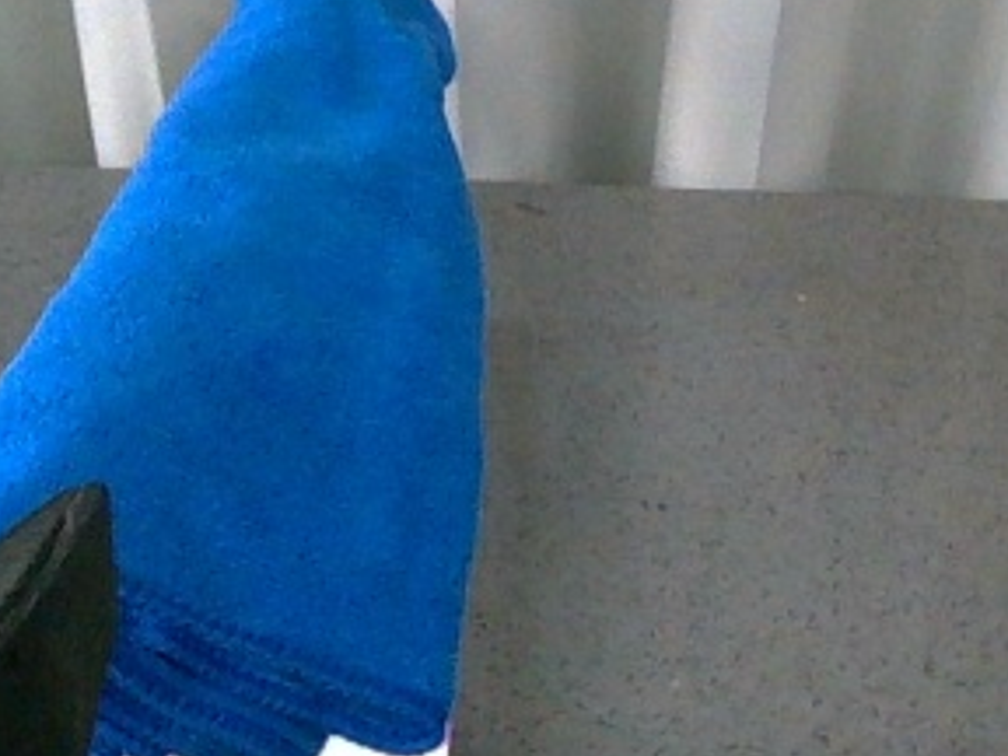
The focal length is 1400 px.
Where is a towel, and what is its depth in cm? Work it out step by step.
Pixel: (253, 362)
Edge pixels: (85, 254), (478, 490)
Size in the image = sqrt((478 - 85)**2 + (490 - 254)**2) = 458 px
Actual size ~ 11.2 cm
Distance from the camera = focal length * actual size / size in the image = 1400 * 11.2 / 458 = 34.2 cm
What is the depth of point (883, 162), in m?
0.745
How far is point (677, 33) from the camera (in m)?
0.679
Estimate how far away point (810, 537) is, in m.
0.496
